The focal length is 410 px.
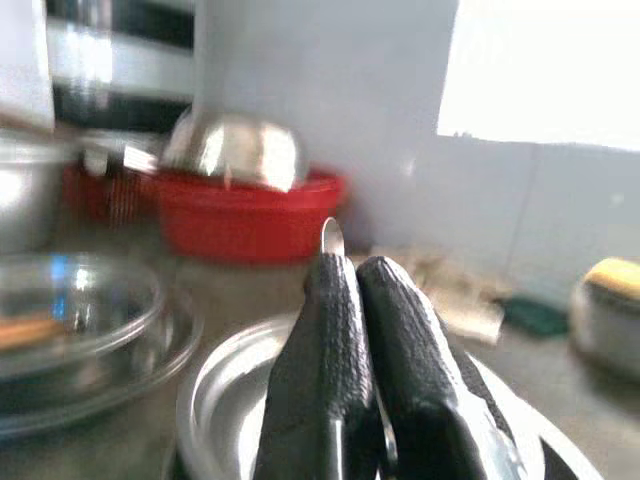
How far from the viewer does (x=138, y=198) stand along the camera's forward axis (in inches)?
25.31

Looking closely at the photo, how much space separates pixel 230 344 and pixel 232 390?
0.079 ft

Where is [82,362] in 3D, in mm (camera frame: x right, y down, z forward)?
(-124, 67, 209)

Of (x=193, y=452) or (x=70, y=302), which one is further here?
(x=70, y=302)

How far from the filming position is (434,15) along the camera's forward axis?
0.551 meters

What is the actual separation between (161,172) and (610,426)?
471 mm

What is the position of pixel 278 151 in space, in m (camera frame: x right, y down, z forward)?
(-0.052, -0.099, 0.489)

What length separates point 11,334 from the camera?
0.777 ft

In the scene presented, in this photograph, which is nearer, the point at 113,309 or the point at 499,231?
the point at 113,309

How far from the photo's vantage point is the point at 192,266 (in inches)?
18.90

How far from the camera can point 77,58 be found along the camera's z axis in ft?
2.436

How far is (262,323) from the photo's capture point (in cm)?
24.3

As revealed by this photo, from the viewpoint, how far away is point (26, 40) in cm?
68.5

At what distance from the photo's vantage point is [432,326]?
2.66 inches

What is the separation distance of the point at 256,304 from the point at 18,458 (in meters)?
0.221

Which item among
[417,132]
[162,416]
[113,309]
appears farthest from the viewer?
[417,132]
